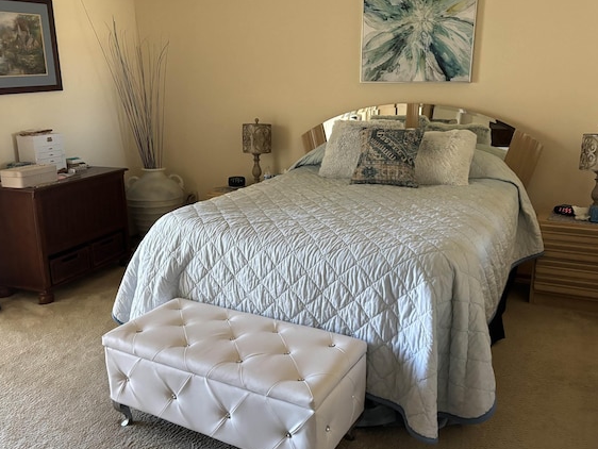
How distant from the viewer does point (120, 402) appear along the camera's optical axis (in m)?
2.18

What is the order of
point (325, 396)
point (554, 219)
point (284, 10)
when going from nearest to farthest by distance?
point (325, 396) → point (554, 219) → point (284, 10)

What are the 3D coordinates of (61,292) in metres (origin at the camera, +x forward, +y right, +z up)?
(3.67, -1.58, -0.45)

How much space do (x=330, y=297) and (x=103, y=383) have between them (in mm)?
1206

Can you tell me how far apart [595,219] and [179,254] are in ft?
7.90

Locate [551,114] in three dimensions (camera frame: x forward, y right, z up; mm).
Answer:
(3580, 1639, 714)

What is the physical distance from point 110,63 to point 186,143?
88 centimetres

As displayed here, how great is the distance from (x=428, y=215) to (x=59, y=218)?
7.63 ft

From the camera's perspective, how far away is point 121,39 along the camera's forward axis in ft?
14.8

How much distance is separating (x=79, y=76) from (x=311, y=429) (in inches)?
135

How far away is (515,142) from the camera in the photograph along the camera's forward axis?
3.62 m

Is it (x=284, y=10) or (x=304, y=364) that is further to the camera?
(x=284, y=10)

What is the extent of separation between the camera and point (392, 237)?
7.29 ft

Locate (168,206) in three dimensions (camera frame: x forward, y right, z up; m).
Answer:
(4.47, -1.05, 0.14)

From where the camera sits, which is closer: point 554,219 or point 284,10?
point 554,219

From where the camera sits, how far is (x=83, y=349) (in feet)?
9.50

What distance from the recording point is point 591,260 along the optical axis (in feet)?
10.5

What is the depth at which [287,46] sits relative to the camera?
13.8ft

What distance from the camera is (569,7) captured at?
11.1 ft

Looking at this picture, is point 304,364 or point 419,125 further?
point 419,125

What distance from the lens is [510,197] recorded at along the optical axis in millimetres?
3170

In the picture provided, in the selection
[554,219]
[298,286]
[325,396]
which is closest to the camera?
[325,396]

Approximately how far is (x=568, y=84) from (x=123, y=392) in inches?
124
